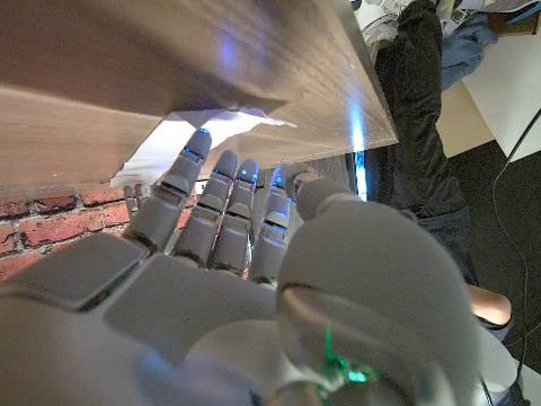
- Depth estimate for point (x=19, y=247), please. Answer in a sentence.
- In camera coordinates, point (x=19, y=247) has a depth of 51.9 cm.
- How far would I have to move to get from point (x=90, y=202) to point (x=19, y=247) in a straight line? Answer in a sentence.
- Point (x=90, y=202) and point (x=19, y=247) sit about 18.5 cm from each other.
- Does point (x=90, y=202) or point (x=19, y=175) sit farther from the camera? Answer in a sentence.
- Comparing how far point (x=90, y=202) and point (x=19, y=175) are from the camera, the farther is point (x=90, y=202).
